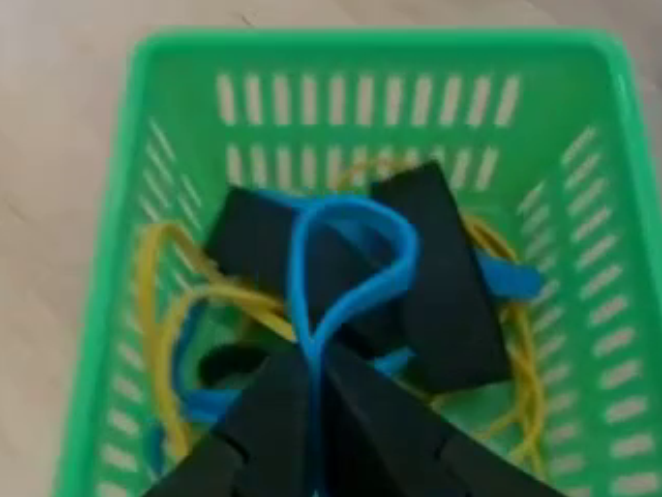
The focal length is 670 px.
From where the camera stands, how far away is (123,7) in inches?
9.31

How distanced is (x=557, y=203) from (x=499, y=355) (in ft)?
0.138

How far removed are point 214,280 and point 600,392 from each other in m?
0.090

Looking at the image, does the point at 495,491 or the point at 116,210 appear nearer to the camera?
the point at 495,491

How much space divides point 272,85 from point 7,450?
11.7 cm

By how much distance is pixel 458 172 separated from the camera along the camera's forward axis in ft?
0.614

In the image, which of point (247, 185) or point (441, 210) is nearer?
point (441, 210)

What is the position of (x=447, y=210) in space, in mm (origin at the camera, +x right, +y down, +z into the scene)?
(28, -9, 167)

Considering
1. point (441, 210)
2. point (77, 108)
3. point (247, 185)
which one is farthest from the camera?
point (77, 108)

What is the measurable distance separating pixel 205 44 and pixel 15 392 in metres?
0.106

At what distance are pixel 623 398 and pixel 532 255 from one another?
5.3cm

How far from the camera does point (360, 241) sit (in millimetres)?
161

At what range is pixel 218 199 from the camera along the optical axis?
7.32 inches

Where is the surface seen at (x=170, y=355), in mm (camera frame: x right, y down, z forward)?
(-34, 23, 140)

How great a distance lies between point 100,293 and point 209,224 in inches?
2.35

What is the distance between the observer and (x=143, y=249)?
14.1 centimetres

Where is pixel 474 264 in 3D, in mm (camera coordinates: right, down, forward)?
(34, 4, 164)

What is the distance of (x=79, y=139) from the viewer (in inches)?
8.32

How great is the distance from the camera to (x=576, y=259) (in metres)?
0.163

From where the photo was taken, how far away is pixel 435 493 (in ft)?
0.209

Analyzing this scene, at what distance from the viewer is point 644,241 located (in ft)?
0.447

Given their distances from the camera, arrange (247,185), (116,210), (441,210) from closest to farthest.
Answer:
(116,210)
(441,210)
(247,185)

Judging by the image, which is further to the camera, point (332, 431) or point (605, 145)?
point (605, 145)
